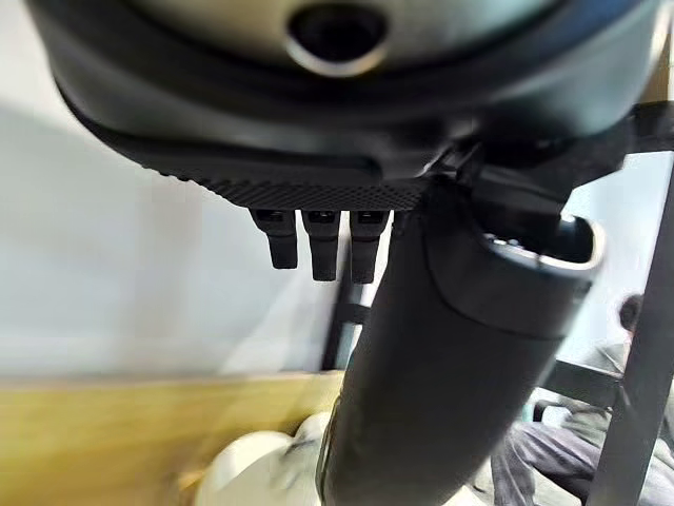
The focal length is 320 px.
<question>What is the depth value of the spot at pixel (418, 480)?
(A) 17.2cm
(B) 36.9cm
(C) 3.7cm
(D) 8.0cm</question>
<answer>(D)</answer>
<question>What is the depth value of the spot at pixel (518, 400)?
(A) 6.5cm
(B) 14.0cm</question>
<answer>(A)</answer>
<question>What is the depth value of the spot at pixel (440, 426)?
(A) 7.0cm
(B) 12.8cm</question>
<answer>(A)</answer>
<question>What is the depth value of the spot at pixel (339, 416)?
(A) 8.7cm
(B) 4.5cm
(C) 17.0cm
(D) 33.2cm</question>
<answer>(A)</answer>
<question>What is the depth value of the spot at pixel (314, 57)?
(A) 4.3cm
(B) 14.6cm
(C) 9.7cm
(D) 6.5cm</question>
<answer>(A)</answer>
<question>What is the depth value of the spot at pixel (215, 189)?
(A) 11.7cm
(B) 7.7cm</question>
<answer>(B)</answer>
